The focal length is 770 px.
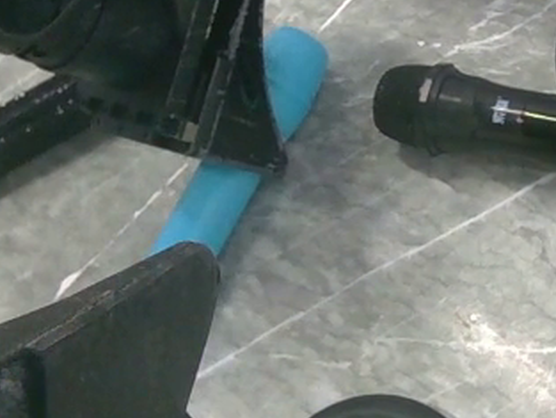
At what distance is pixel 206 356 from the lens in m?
0.435

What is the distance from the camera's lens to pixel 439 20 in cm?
46.6

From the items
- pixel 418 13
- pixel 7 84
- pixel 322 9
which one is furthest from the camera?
pixel 7 84

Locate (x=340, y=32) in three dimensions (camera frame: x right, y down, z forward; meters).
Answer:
(0.041, -0.114, 0.497)

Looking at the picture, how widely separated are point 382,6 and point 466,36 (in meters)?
0.066

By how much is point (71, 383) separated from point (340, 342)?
1.001 feet

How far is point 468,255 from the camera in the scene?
39.0 cm

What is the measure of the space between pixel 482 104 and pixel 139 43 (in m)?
0.163

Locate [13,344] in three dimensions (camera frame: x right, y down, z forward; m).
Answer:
(-0.031, 0.016, 0.104)

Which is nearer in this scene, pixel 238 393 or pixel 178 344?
pixel 178 344

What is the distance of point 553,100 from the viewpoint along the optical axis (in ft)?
1.194

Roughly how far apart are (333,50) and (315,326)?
18.1 centimetres

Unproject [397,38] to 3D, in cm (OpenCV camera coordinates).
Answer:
(7.4, -10.7, 47.4)

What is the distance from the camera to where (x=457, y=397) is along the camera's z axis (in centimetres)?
36.2

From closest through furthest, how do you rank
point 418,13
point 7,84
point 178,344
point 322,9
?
1. point 178,344
2. point 418,13
3. point 322,9
4. point 7,84

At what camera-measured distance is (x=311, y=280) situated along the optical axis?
0.426 meters

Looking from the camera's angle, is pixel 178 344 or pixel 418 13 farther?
pixel 418 13

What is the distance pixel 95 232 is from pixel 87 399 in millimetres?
409

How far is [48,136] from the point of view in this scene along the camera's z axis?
0.540m

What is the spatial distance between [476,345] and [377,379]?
0.052m

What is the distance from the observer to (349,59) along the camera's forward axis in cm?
48.5

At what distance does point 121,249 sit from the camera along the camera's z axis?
1.627ft

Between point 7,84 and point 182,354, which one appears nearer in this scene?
point 182,354
